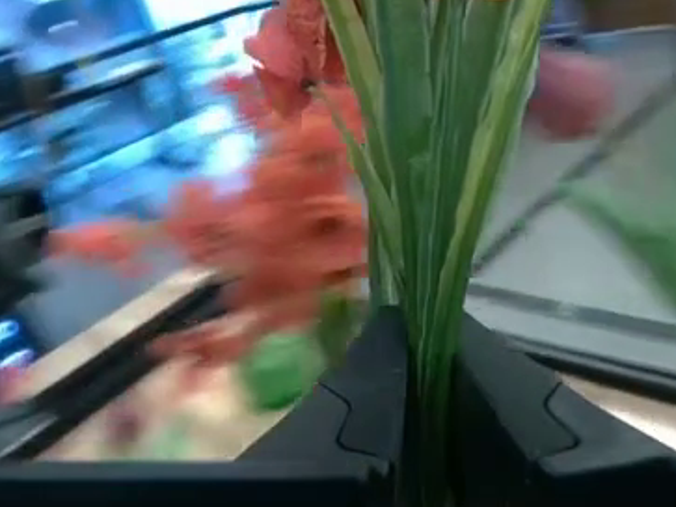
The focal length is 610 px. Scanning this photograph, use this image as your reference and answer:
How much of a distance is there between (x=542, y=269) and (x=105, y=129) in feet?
9.292

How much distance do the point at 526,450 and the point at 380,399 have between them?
1.7 centimetres

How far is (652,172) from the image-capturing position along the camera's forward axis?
259.4 cm

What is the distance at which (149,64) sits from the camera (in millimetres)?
3949

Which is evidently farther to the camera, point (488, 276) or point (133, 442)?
point (488, 276)

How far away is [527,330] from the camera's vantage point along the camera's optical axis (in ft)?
6.336

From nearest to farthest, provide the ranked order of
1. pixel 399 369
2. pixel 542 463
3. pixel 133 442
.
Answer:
pixel 542 463 < pixel 399 369 < pixel 133 442

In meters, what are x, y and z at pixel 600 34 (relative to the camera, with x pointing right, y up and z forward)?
(2.120, 1.766, 4.676)

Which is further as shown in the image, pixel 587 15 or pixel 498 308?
pixel 587 15

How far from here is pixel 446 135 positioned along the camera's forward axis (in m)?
0.098

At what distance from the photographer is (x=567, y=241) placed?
91.46 inches

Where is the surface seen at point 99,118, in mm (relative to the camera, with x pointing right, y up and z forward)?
(-1466, 838, 3775)

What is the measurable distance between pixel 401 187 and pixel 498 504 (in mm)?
51

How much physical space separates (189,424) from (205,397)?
1.42 inches

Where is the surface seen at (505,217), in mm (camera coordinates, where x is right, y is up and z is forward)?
(746, 163, 2637)

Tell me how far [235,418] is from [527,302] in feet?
5.388

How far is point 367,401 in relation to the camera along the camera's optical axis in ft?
0.228

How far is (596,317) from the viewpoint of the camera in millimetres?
1881

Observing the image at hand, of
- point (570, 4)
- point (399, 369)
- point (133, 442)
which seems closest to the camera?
point (399, 369)

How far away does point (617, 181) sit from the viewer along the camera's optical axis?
2.617 m

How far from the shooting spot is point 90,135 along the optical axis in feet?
12.271

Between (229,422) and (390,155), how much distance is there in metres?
0.543

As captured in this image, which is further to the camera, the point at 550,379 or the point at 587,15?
the point at 587,15
